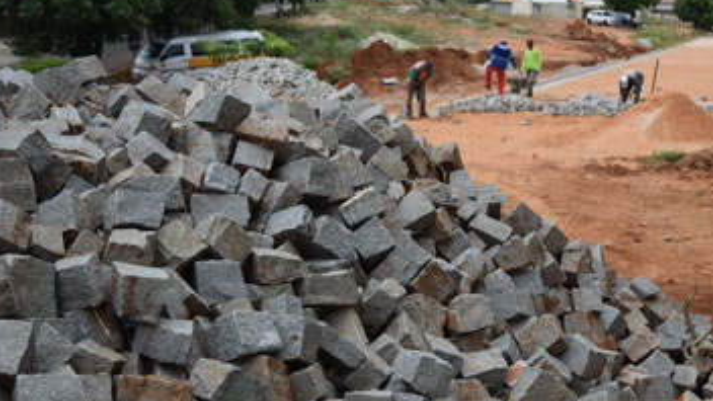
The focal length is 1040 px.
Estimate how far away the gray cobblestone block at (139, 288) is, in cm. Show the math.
Edge pixels: (112, 286), (175, 286)
Real size ≈ 28.3 cm
Apparent size = 175 - 112 = 63 px
Depth = focal length * real size / apparent size = 1040 * 28.3 / 63 = 467.2 cm
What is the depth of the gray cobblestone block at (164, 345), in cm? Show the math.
Edge pixels: (132, 343), (196, 343)
Real size ≈ 28.8 cm
Apparent size = 196 - 132 = 64 px
Depth = focal length * real size / apparent size = 1040 * 28.8 / 64 = 468.0 cm
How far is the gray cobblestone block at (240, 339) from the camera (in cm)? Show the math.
Edge pixels: (207, 337), (282, 338)
Real size ≈ 34.9 cm
Apparent size = sqrt((282 - 207)^2 + (338 - 337)^2) = 75 px
Depth = focal length * real size / apparent size = 1040 * 34.9 / 75 = 483.9 cm
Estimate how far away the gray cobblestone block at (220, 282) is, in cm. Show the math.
Edge pixels: (193, 283), (246, 283)
Real size ≈ 27.0 cm
Apparent size = 246 - 193 = 53 px
Depth = focal length * real size / apparent size = 1040 * 27.0 / 53 = 529.8 cm
